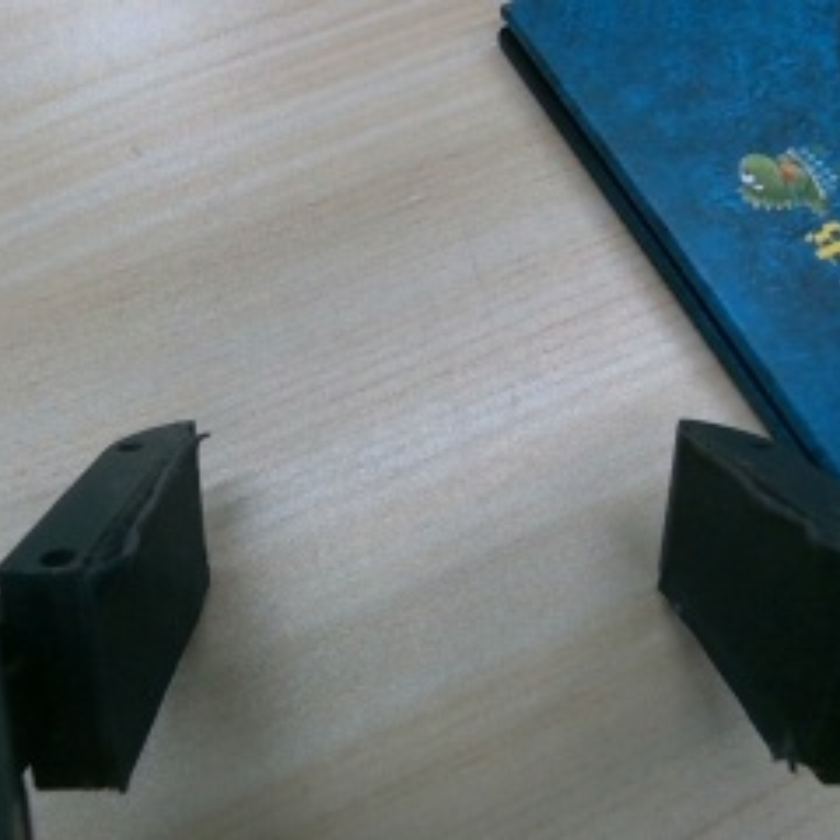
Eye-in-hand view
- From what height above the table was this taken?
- 14 cm
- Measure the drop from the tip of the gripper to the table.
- 3 cm
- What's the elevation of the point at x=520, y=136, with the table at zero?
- 0 cm
